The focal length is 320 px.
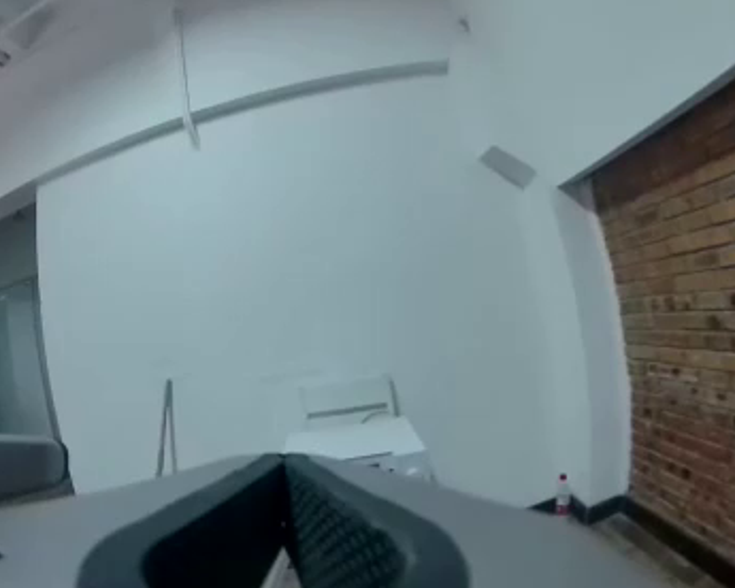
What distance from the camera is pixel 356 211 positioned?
1254 mm

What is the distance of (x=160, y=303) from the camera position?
1155 mm

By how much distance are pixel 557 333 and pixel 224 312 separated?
1324 mm

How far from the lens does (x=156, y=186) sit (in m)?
1.182

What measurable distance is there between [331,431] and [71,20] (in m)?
2.905

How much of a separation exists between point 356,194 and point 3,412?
207.51 inches

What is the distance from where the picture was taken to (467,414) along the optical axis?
1.245 meters

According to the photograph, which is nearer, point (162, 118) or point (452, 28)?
point (162, 118)

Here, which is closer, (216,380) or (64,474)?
(64,474)

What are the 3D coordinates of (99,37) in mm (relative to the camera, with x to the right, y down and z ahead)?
(-1475, -1556, 1154)

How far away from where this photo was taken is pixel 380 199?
4.159 feet

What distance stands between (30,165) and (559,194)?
254.6cm

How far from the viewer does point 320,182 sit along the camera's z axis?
1.250 m

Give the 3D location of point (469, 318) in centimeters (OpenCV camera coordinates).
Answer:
(39.7, 9.4, 126.9)

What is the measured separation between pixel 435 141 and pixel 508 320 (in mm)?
780

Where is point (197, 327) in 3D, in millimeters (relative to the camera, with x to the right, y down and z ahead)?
(-676, 137, 1166)

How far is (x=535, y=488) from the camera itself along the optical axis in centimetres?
125.6

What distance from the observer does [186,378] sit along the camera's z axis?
3.768 ft

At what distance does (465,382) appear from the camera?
125.2 cm

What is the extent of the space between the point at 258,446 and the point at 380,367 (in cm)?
57.3
